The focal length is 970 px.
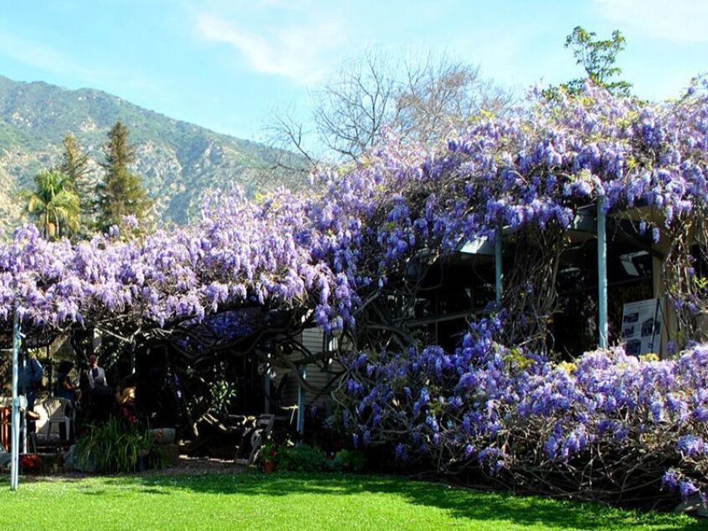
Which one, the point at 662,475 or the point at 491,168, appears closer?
the point at 662,475

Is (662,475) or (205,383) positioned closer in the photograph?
(662,475)

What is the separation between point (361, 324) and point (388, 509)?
456 centimetres

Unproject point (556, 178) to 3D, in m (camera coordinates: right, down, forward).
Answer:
(2.42, -1.04, 11.77)

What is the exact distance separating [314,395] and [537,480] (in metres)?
5.16

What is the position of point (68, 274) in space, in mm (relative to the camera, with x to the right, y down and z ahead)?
(-3446, 107, 11653)

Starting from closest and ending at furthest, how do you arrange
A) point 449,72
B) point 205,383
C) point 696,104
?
point 696,104 < point 205,383 < point 449,72

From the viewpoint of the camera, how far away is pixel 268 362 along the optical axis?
15.5 m

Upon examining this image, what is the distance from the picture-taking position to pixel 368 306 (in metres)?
13.4

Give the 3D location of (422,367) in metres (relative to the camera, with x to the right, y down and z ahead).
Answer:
(0.84, 1.25, 11.95)

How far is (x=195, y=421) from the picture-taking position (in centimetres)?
1622

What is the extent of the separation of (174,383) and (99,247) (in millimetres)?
3954

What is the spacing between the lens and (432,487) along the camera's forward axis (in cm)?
1060

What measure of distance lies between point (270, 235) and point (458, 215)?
246 centimetres

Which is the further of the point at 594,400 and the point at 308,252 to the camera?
the point at 308,252

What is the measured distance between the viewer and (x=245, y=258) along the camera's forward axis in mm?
12462

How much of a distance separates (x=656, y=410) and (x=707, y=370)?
63 centimetres

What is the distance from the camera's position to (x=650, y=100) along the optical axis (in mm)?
12297

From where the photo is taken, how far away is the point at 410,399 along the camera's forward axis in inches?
465

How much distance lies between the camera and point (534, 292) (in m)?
12.0

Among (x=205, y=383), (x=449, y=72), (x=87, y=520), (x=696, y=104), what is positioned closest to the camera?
(x=87, y=520)

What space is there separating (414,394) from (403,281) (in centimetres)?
212

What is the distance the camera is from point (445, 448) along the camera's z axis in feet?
36.7
